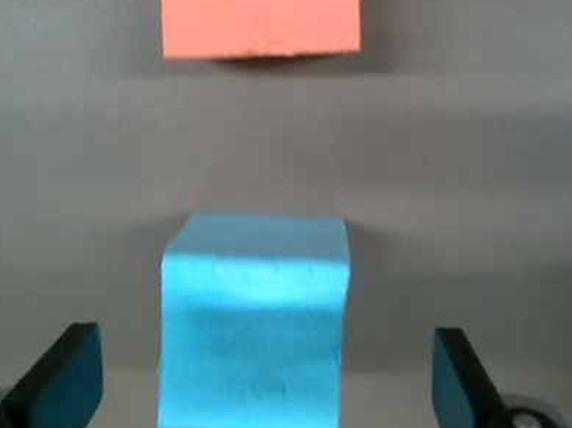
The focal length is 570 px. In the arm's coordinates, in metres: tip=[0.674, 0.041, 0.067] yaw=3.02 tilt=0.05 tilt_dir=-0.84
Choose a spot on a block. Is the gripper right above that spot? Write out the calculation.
Block: pixel (255, 284)
Going straight down, the gripper lands at: (276, 318)
Gap right in the image: about -0.006 m
Gap up in the image: about 0.011 m
Image right, in the arm's axes = (cos(yaw), sin(yaw)) = (cos(3.02), sin(3.02)) = (-0.993, 0.121)
Image up, in the arm's axes = (-sin(yaw), cos(yaw)) = (-0.121, -0.993)
Move = gap right * image right + gap up * image up = -0.006 * (-0.993, 0.121) + 0.011 * (-0.121, -0.993) = (0.005, -0.012) m
Goal = tip + move = (0.674, 0.041) + (0.005, -0.012) = (0.679, 0.029) m
Length of the move = sqrt(0.005^2 + (-0.012)^2) = 0.013 m
Lined up (within 0.02 m)? 0.013 < 0.02, so yes
